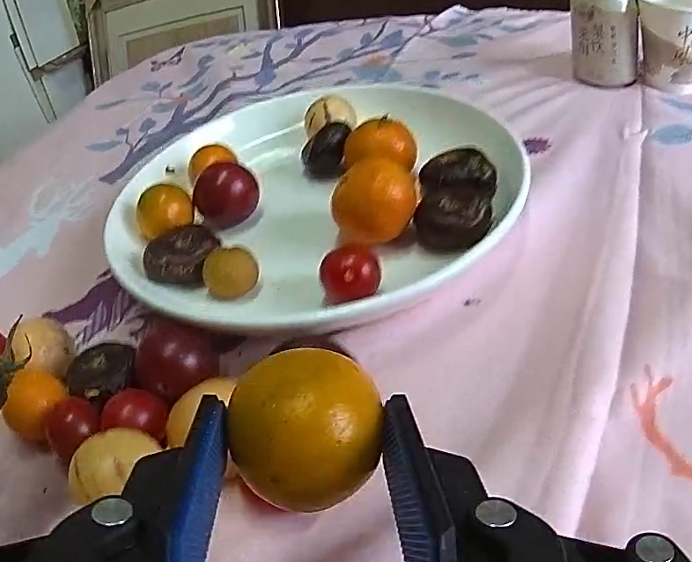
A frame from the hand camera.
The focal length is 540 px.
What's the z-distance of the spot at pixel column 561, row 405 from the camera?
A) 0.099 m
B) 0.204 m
B)

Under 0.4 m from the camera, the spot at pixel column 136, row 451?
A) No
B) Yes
B)

